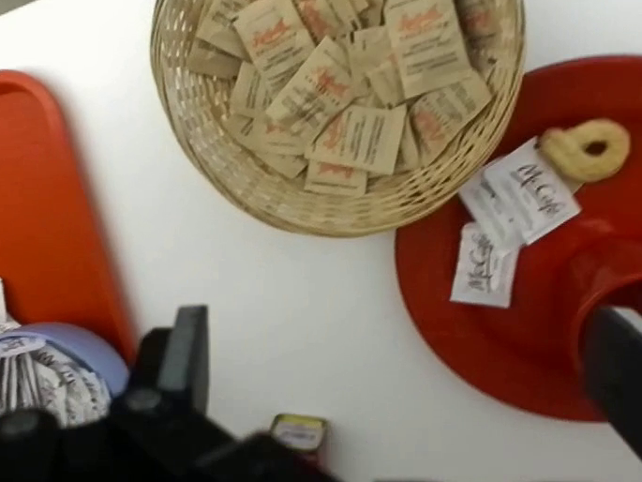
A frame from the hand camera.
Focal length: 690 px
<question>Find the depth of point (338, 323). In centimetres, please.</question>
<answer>Around 55.0 cm.</answer>
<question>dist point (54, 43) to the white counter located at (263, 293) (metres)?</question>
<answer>Around 0.254 m.</answer>
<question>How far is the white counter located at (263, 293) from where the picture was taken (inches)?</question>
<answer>Around 21.8 in.</answer>
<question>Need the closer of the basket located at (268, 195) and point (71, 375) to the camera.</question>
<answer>The basket located at (268, 195).</answer>
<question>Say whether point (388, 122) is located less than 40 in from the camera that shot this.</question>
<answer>Yep.</answer>
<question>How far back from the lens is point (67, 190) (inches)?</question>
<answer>Around 21.6 in.</answer>
